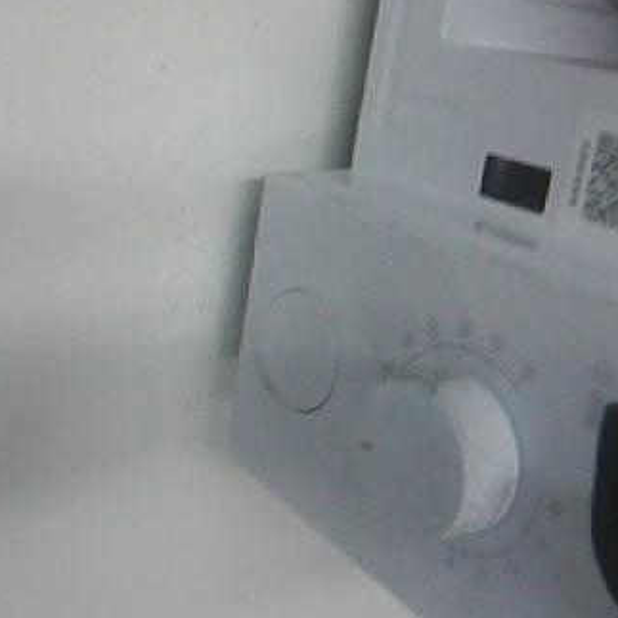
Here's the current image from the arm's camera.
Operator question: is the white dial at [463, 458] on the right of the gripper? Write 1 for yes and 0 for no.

1

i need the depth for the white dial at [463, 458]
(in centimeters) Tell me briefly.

Roughly 20.8 centimetres from the viewpoint.

